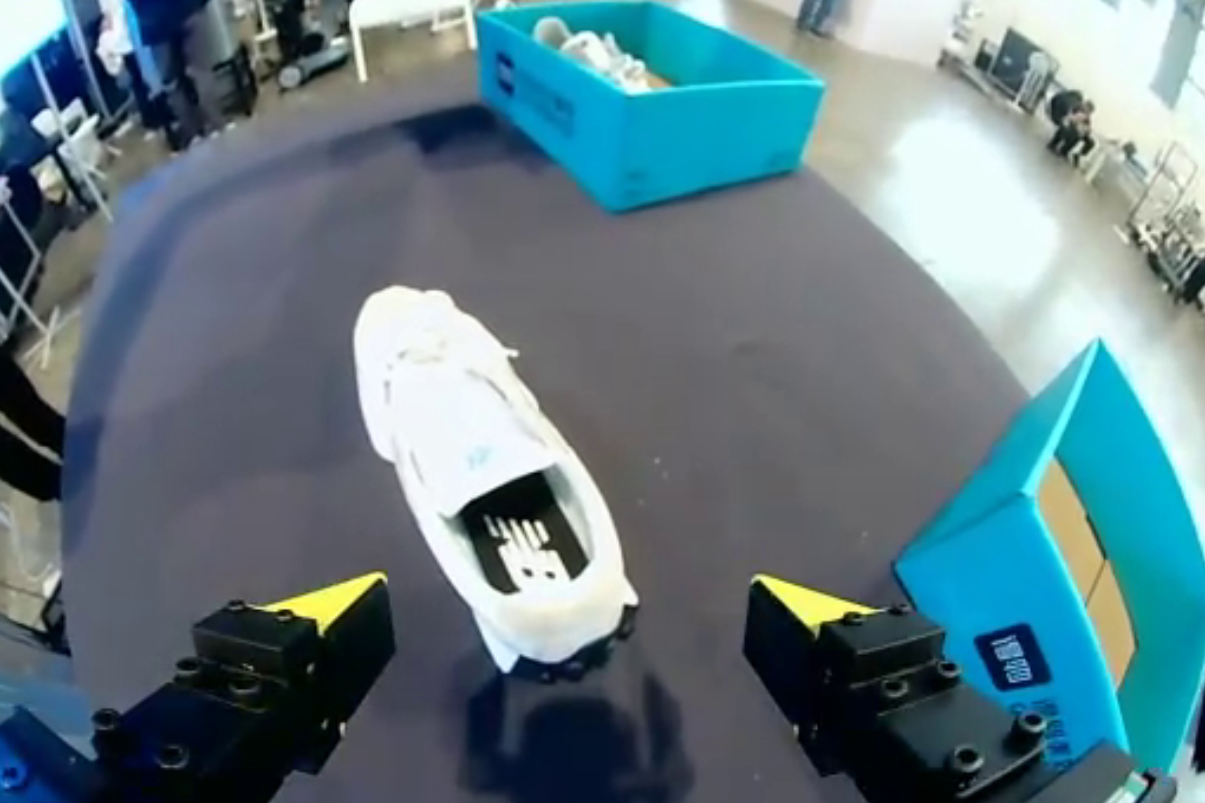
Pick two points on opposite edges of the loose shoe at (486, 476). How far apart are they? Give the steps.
True size ≈ 8.7 cm
Endpoints: (414, 518), (562, 434)
Size in the image = √((562 − 414)² + (518 − 434)²) = 170 px
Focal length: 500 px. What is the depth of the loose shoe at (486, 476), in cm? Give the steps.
Depth = focal length × true size / size in the image = 500 × 8.7 / 170 = 25.6 cm
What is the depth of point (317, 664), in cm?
7.6
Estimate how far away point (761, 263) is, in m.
0.461
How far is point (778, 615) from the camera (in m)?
0.091
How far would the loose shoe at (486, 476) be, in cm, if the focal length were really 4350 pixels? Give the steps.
Depth = focal length × true size / size in the image = 4350 × 8.7 / 170 = 222.6 cm
